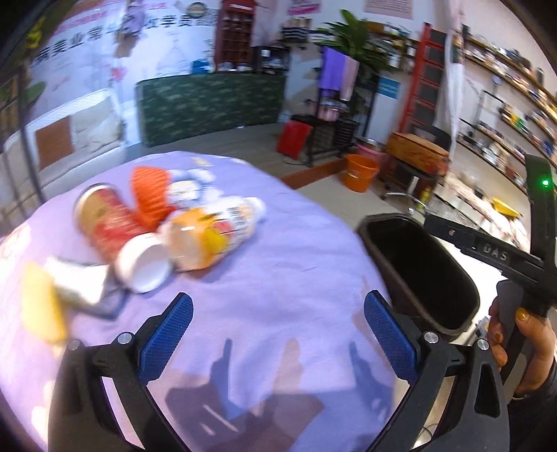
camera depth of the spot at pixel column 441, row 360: 1.9 in
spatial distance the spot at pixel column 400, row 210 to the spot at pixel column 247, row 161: 52.7 in
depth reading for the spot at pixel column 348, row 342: 6.8 in
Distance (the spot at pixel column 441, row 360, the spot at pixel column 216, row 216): 8.2 in
